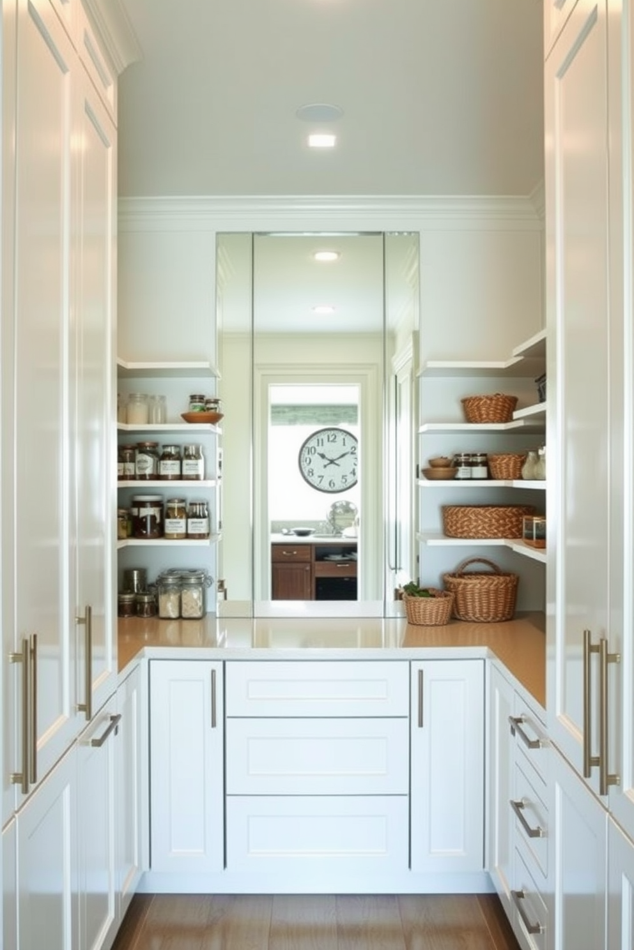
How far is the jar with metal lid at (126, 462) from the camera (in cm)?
310.2
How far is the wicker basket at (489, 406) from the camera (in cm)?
306.8
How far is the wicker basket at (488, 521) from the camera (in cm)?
305.7
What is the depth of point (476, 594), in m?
3.021
